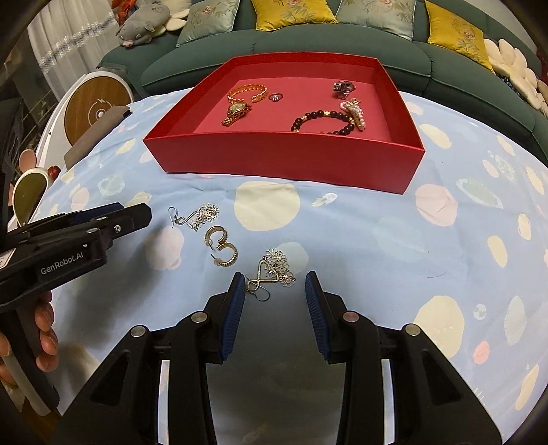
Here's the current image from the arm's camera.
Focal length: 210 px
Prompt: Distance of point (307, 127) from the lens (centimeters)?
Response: 21.1 centimeters

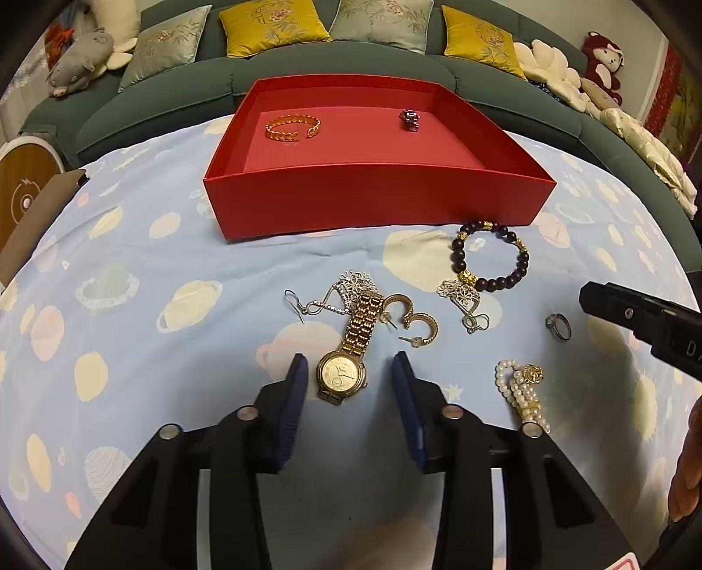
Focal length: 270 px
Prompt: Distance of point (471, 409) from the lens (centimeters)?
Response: 11.8 centimeters

